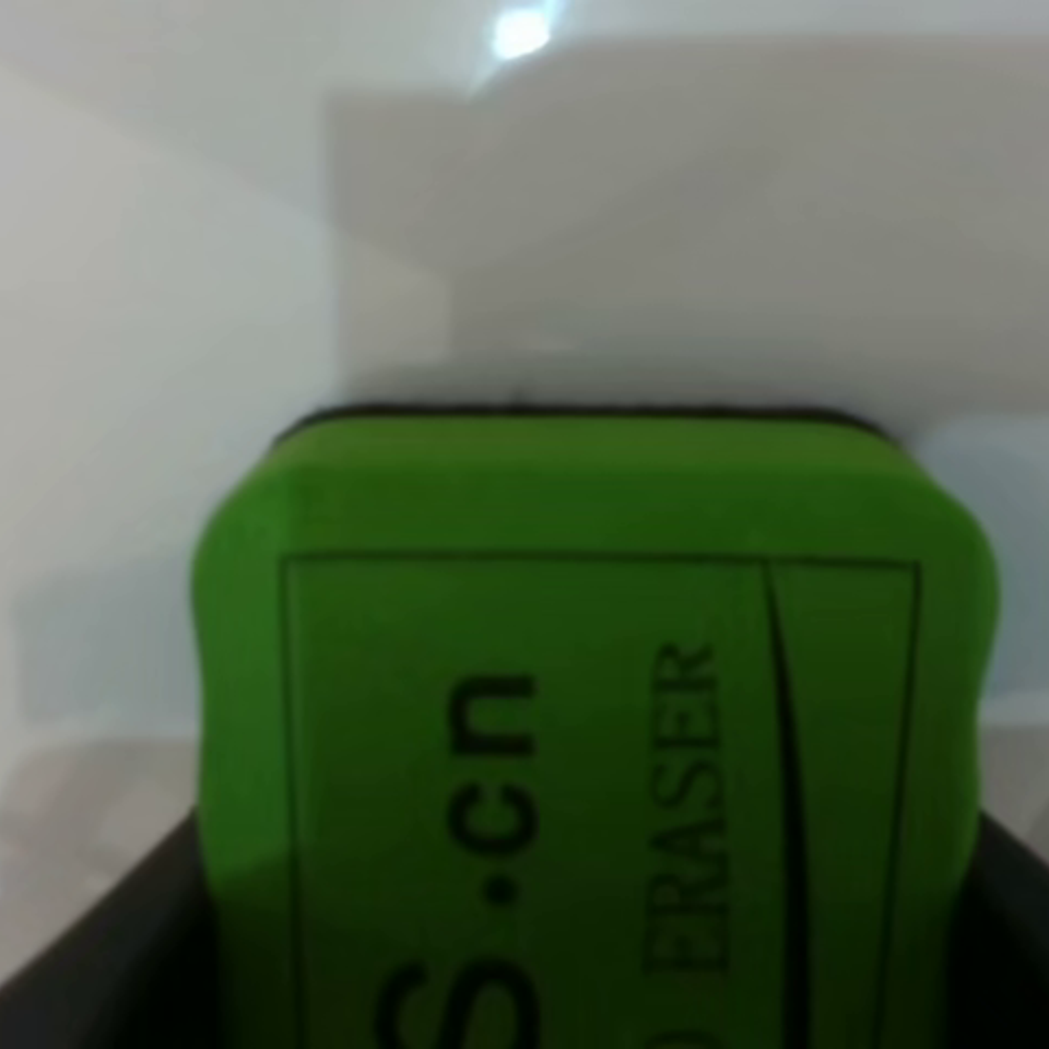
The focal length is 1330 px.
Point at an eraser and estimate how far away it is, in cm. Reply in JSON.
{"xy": [595, 724], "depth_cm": 9.5}
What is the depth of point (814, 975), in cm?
9.9
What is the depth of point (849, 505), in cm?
9.2
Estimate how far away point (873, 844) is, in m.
0.097
